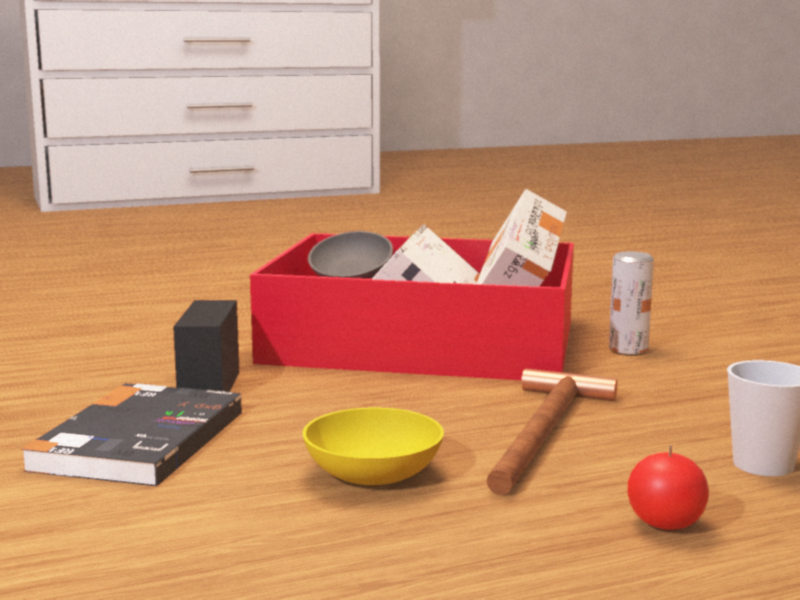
Operator: Say which is nearer to the lens: the surface at (314, 567) or the book at (133, 434).
Robot: The surface at (314, 567)
Operator: Which is further into the scene, the box at (524, 244) or the bowl at (373, 441)?
Robot: The box
Operator: Hey, which is nearer the camera, the can at (631, 303) or the surface at (770, 409)?
Robot: The surface at (770, 409)
Operator: How distant is the can at (631, 303) from the book at (133, 434)? (Unit: m)
Robot: About 0.68 metres
Operator: the depth at the surface at (355, 166)? (Unit: m)
Robot: About 2.86 metres
